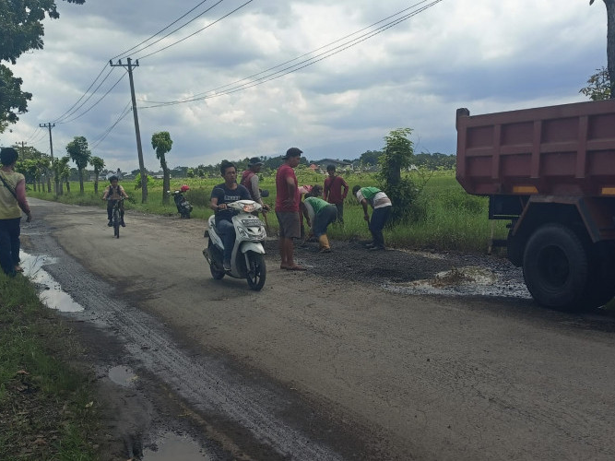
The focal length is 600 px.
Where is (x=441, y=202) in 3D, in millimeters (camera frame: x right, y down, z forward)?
(4066, -855, 18313)

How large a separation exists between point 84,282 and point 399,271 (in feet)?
16.6

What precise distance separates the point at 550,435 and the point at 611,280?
368cm

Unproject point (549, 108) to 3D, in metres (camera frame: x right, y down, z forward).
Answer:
(2.79, -1.41, 6.96)

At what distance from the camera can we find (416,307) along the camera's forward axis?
7233mm

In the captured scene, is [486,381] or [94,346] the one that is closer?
[486,381]

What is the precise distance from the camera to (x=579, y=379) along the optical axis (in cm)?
461

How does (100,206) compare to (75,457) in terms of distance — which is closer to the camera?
(75,457)

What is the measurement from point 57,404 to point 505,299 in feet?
18.0

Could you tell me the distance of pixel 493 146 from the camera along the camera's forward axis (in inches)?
309

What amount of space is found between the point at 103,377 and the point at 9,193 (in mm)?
5184

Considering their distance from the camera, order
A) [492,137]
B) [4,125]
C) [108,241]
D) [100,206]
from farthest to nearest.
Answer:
[4,125]
[100,206]
[108,241]
[492,137]

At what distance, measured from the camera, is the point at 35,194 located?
7313 centimetres

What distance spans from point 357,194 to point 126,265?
485 centimetres

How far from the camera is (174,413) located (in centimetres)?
430

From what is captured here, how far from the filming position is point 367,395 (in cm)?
447

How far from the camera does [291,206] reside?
33.1 ft

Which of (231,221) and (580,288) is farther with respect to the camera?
(231,221)

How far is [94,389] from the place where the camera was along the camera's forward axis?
4764mm

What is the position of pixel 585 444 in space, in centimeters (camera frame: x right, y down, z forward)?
(164, 126, 354)

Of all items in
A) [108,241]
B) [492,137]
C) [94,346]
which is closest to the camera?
[94,346]

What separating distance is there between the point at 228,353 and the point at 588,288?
4.04m

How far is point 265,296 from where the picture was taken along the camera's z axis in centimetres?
816
